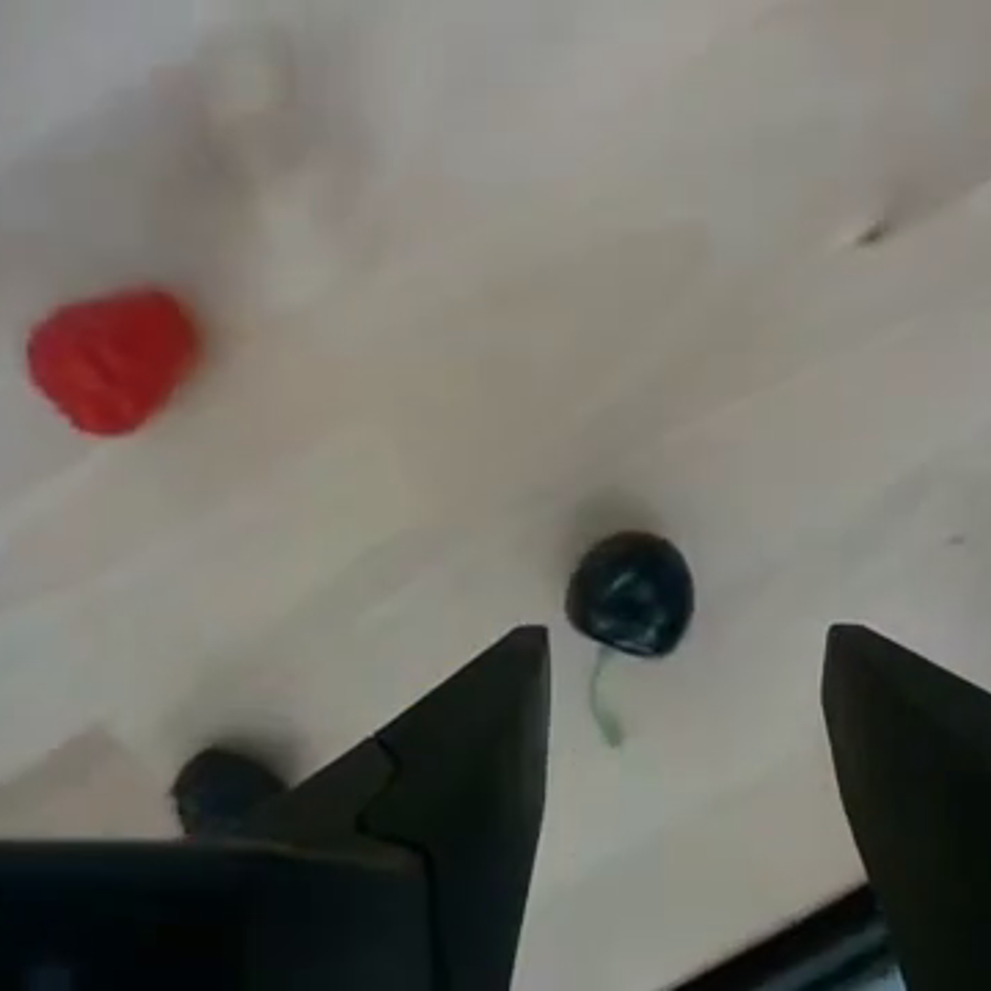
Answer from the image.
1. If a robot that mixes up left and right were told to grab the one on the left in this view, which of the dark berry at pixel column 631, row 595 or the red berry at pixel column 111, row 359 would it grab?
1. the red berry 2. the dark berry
2
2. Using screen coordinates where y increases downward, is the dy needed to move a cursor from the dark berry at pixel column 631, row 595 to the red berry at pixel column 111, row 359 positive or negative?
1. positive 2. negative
2
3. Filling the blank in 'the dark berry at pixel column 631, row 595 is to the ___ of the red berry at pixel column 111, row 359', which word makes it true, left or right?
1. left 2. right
2
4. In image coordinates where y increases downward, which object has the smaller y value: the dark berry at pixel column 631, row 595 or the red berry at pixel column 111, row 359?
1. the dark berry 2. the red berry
2
